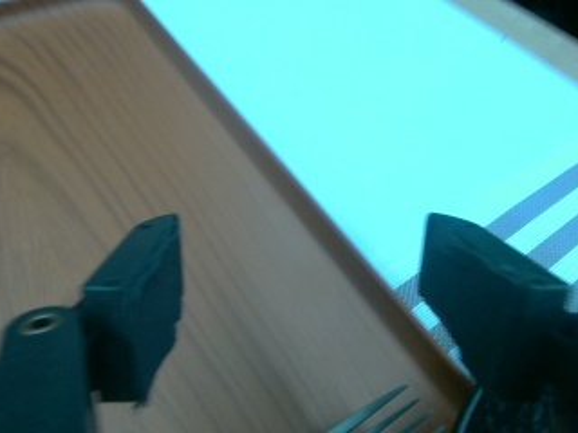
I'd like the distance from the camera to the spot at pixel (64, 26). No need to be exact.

26 centimeters

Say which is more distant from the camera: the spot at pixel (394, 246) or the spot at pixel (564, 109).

The spot at pixel (564, 109)

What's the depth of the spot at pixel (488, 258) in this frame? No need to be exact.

8 centimeters

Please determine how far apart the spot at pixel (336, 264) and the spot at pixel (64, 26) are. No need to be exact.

25 centimeters

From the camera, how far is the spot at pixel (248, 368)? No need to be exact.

16 centimeters

